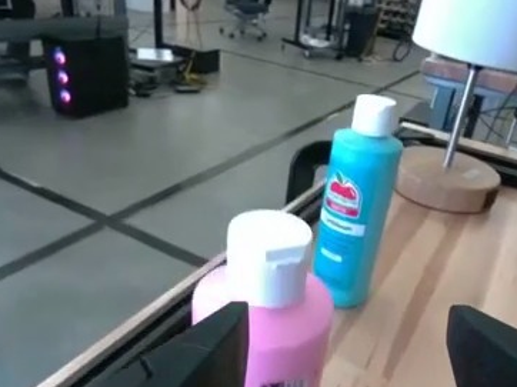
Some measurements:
Of the teal bottle @ (366, 149) and the pink bottle @ (264, 279), is the teal bottle @ (366, 149) the one that isn't nearer the camera? Answer: yes
Working up from the photo's lower edge, would the teal bottle @ (366, 149) be met later than the white cap @ (269, 242)? Answer: yes
To stretch a string straight from the camera to one object, which needs the longer string, the teal bottle @ (366, 149) or the white cap @ (269, 242)? Answer: the teal bottle
Which side edge of the image, left or right, would the teal bottle @ (366, 149) reach if pushed sideways along the longest route out? Answer: left
If this image loads line by line from the bottom up, which of the pink bottle @ (264, 279) or the teal bottle @ (366, 149) appears on screen first? Answer: the pink bottle
Suppose the teal bottle @ (366, 149) gets carried past the pink bottle @ (264, 279) to its far side. Would it go left or right across the image? Answer: left
